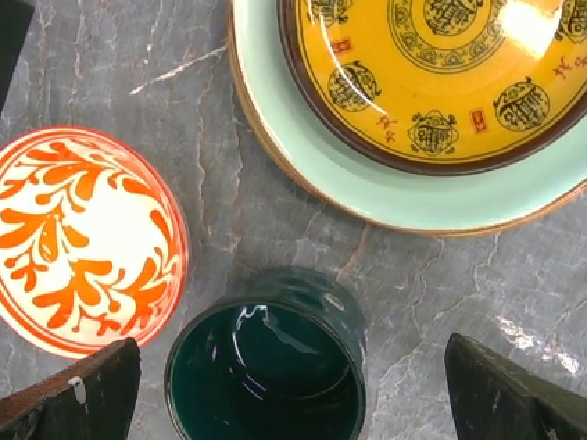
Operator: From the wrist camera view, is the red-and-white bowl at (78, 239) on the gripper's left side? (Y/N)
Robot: Y.
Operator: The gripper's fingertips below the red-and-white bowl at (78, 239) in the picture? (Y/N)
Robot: Y.
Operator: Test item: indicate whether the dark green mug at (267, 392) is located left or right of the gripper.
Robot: From what I can see, left.
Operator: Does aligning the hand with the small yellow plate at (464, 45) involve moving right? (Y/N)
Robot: Y.
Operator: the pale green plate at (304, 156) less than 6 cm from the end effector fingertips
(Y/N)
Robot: N.
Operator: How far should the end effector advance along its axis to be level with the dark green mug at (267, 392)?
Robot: About 7 cm, forward only.
